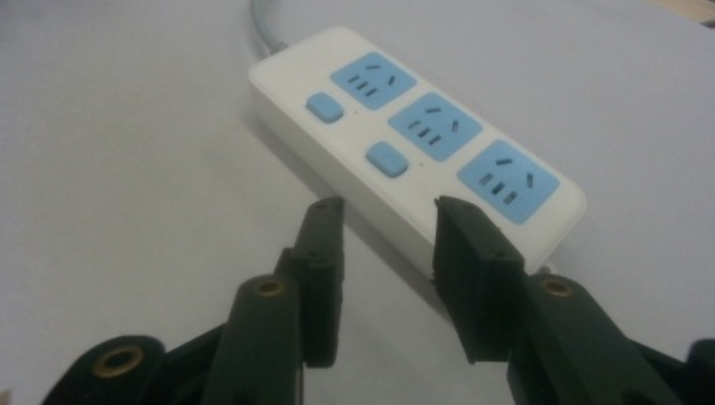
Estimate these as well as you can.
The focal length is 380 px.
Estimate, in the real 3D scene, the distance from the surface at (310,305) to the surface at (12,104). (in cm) About 24.2 cm
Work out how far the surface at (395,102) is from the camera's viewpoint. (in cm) About 18.5 cm
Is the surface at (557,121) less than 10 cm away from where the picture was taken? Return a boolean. False
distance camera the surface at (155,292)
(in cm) About 15.8 cm
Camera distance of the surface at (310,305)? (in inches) About 2.9 in
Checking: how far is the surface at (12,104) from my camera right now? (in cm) About 20.9 cm
